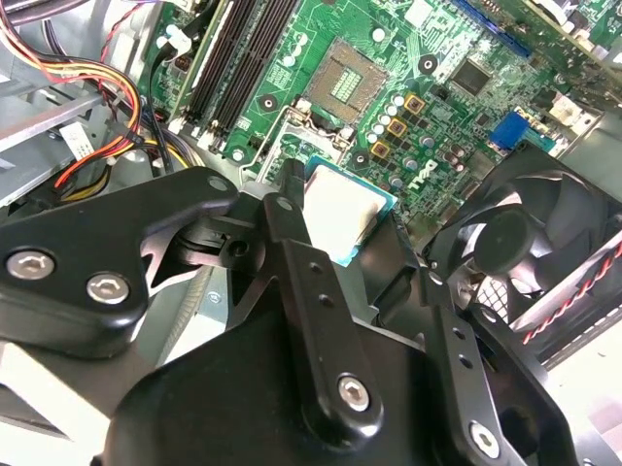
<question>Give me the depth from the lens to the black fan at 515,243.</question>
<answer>Estimated at 18.8 centimeters.</answer>
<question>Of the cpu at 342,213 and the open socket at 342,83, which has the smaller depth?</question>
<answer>It's the cpu.</answer>
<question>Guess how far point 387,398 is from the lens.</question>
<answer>Approximately 7.3 centimeters.</answer>
